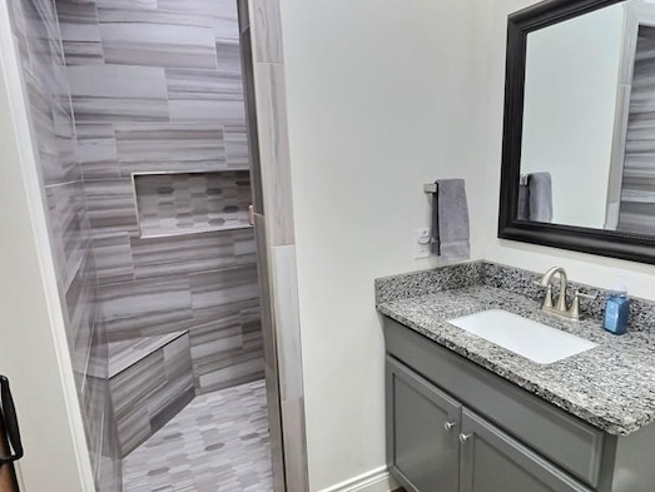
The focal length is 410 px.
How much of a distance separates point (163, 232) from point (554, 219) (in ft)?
7.04

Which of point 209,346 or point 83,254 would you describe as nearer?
point 83,254

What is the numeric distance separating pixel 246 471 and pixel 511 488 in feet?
4.33

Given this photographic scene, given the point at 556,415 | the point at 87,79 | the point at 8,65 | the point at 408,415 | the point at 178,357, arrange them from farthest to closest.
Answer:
the point at 178,357 → the point at 87,79 → the point at 408,415 → the point at 556,415 → the point at 8,65

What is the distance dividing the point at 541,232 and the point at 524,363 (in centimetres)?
71

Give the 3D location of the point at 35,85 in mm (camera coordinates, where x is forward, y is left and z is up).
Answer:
(1229, 861, 473)

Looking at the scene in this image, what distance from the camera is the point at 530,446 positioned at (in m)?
1.18

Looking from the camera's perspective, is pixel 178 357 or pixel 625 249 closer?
pixel 625 249

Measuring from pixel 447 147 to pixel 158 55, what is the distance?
1725 mm

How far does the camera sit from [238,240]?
109 inches

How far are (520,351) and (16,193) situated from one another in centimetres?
160

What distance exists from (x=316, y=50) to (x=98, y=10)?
151 cm

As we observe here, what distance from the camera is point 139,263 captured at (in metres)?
2.52

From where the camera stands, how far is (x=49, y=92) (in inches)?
60.3

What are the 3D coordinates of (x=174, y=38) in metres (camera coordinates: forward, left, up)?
(2.40, 0.88, 1.20)

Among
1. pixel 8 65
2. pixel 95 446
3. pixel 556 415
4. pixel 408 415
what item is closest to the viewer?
pixel 8 65

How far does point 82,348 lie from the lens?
140cm

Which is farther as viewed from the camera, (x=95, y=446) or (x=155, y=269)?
(x=155, y=269)

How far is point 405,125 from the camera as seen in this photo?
1694mm

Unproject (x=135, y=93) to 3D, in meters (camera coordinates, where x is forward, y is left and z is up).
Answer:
(2.36, 1.09, 0.87)

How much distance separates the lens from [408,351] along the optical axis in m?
1.66

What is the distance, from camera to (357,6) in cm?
153

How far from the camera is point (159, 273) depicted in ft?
8.48
